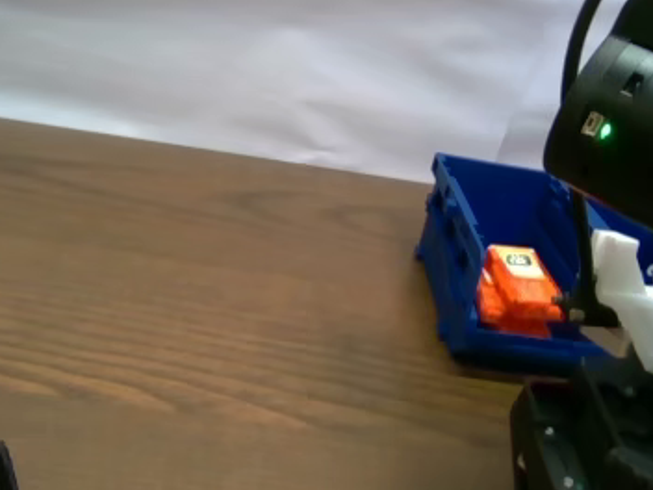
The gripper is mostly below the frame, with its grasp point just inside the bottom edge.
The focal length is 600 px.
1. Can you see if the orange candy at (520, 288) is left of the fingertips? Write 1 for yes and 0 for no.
0
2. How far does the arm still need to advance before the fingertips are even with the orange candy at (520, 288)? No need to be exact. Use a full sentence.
To be level with the orange candy at (520, 288), the gripper must still advance 28 cm.
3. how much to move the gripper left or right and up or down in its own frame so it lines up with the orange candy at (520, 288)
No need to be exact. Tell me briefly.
You'd move 13 cm right and 12 cm down.
